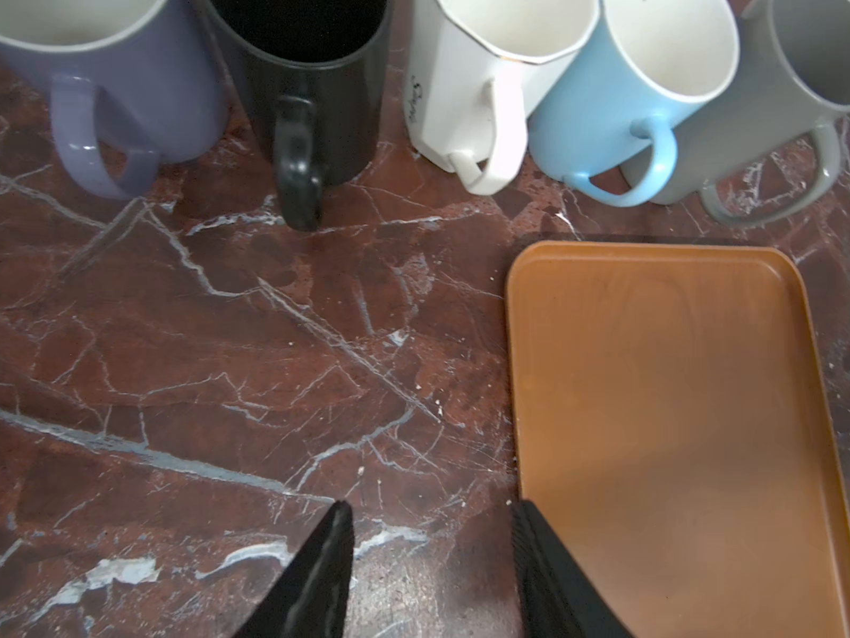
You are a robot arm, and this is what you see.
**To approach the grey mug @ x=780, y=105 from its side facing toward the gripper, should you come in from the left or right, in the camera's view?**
left

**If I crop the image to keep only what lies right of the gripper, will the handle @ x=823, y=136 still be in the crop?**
yes

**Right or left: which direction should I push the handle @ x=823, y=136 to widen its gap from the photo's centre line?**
right

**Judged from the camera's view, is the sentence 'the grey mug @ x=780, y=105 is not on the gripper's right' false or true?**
false

